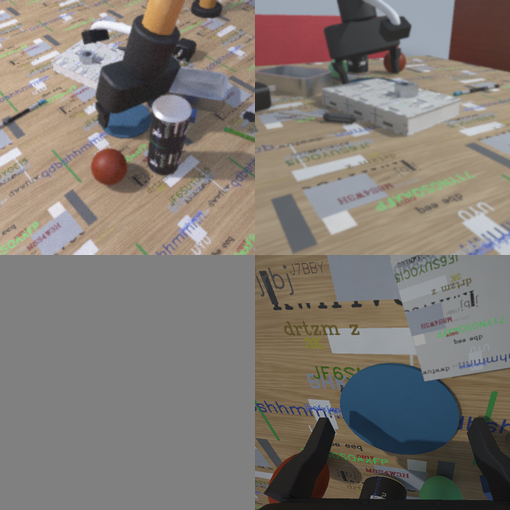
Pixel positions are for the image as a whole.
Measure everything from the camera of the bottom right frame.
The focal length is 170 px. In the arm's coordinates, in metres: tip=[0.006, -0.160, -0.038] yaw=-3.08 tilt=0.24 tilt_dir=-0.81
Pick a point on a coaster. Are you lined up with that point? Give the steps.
Coaster: pixel (399, 409)
Where the gripper would land: (401, 417)
Offset right in the image: about -0.002 m
Offset up in the image: about 0.009 m
Image right, in the arm's axes = (cos(yaw), sin(yaw)) = (cos(-3.08), sin(-3.08)) = (-0.998, -0.062)
Image up, in the arm's axes = (-sin(yaw), cos(yaw)) = (0.062, -0.998)
Move = offset right * image right + offset up * image up = -0.002 * (-0.998, -0.062) + 0.009 * (0.062, -0.998) = (0.003, -0.009) m
New position = tip + move = (0.006, -0.160) + (0.003, -0.009) = (0.009, -0.169) m
Distance to move = sqrt(0.003^2 + (-0.009)^2) = 0.009 m
Lined up (within 0.02 m)? 0.009 < 0.02, so yes
